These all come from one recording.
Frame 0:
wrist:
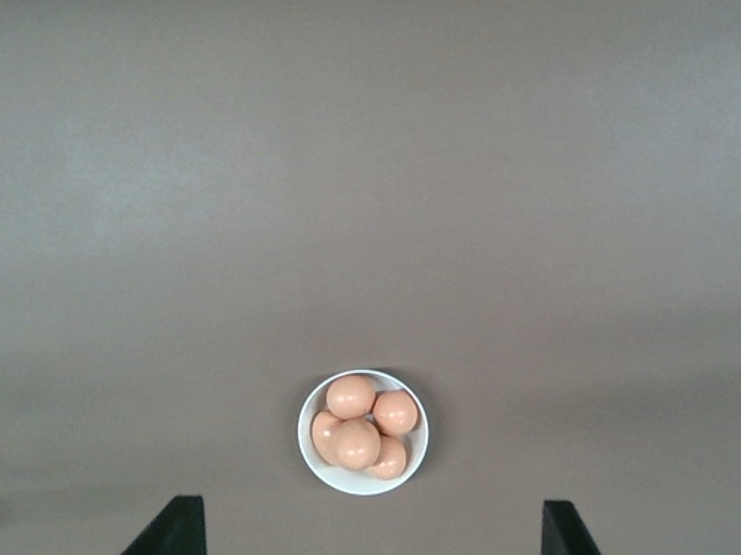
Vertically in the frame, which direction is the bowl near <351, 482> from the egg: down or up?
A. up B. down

B

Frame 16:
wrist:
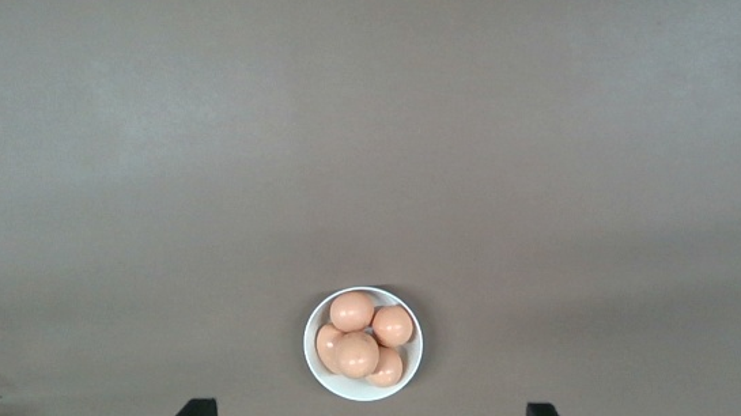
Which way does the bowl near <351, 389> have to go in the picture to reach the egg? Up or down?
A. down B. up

B

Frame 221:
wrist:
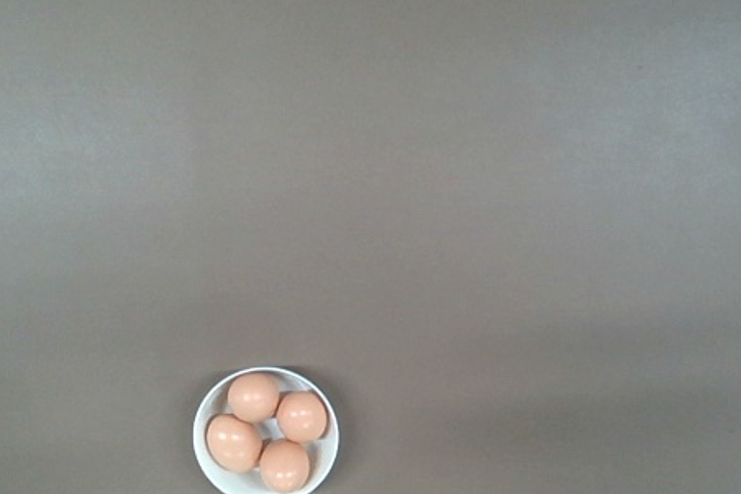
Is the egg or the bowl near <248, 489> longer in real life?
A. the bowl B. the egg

A

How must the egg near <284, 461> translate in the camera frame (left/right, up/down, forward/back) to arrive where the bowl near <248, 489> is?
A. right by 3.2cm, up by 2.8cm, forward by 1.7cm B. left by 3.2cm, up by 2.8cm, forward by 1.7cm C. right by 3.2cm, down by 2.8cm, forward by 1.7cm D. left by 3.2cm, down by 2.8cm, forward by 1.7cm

D

